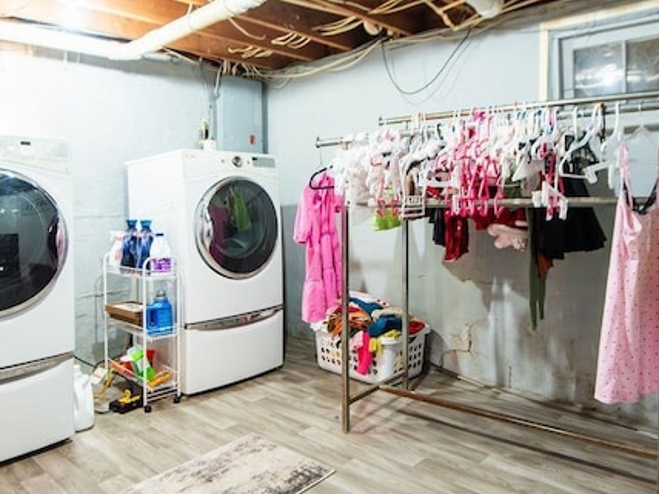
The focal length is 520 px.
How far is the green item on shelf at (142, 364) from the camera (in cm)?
319.5
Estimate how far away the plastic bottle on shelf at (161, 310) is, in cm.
314.6
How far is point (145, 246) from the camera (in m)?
3.150
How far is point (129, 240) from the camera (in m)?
3.225
